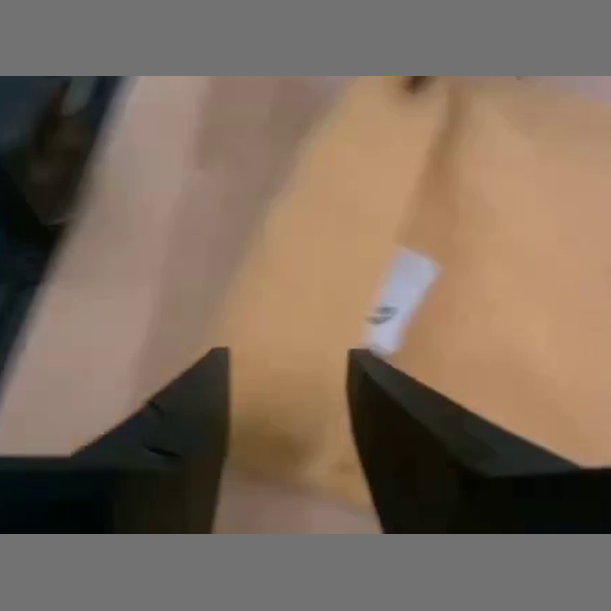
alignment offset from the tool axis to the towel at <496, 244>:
right by 98 millimetres, then up by 5 millimetres
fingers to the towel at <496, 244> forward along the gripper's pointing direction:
94 millimetres
